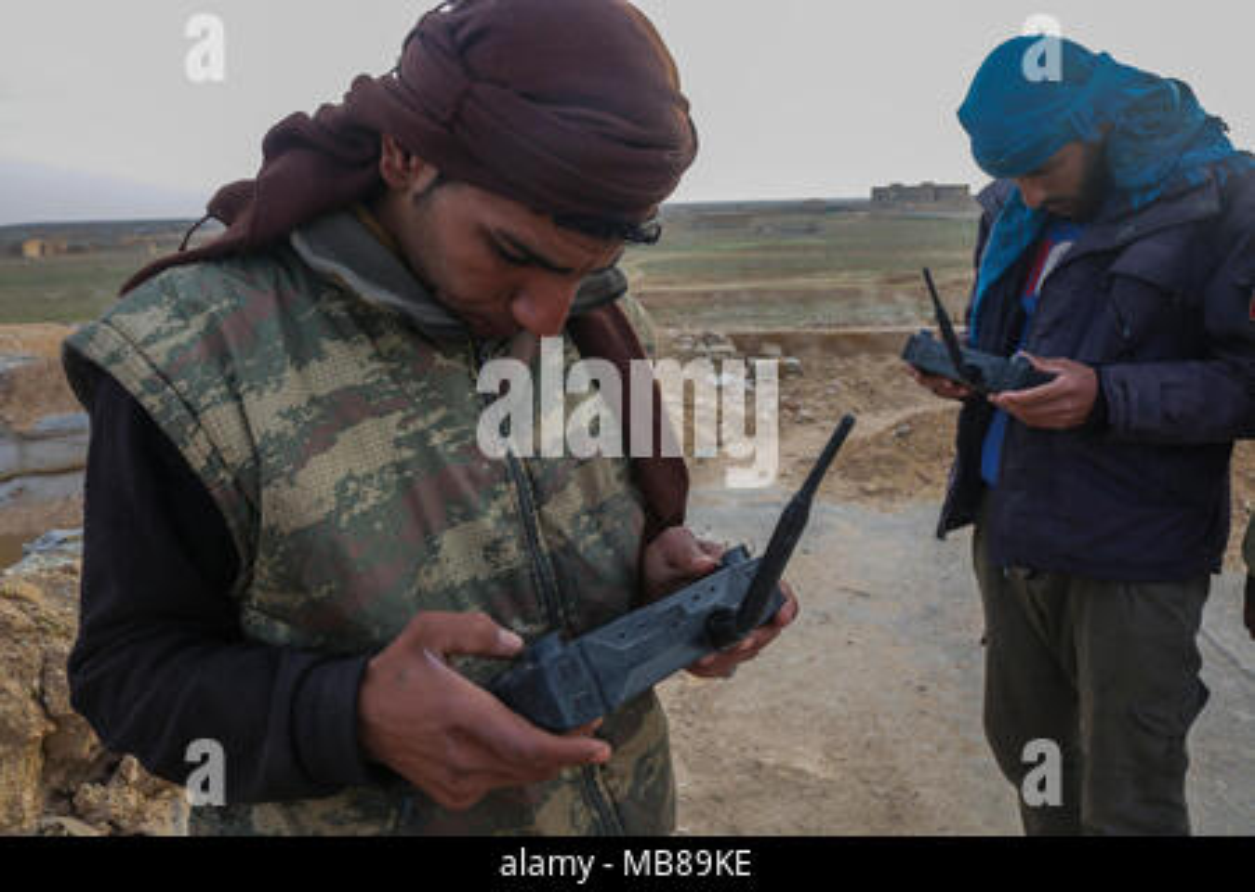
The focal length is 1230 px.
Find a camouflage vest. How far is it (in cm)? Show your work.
Location: (386, 514)
Edges: (179, 268), (648, 832)
Apparent size = sqrt((648 - 179)^2 + (832 - 268)^2) = 734 px
Actual size: about 55.6 cm
Distance = focal length * actual size / apparent size = 1230 * 55.6 / 734 = 93.2 cm
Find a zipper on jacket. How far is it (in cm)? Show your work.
Location: (550, 600)
Edges: (472, 338), (617, 834)
Apparent size = sqrt((617 - 472)^2 + (834 - 338)^2) = 517 px
Actual size: about 42.7 cm
Distance = focal length * actual size / apparent size = 1230 * 42.7 / 517 = 101.6 cm
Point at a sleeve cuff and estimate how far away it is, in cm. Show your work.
Location: (333, 726)
Edges: (324, 664), (341, 784)
Apparent size = sqrt((341 - 324)^2 + (784 - 664)^2) = 121 px
Actual size: about 8.4 cm
Distance = focal length * actual size / apparent size = 1230 * 8.4 / 121 = 85.4 cm
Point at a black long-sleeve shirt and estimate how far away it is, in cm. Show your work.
Location: (193, 634)
Edges: (93, 366), (288, 795)
Apparent size = sqrt((288 - 93)^2 + (795 - 366)^2) = 471 px
Actual size: about 33.4 cm
Distance = focal length * actual size / apparent size = 1230 * 33.4 / 471 = 87.2 cm
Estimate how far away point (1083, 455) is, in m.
1.526
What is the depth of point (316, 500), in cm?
89.2
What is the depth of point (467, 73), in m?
0.896
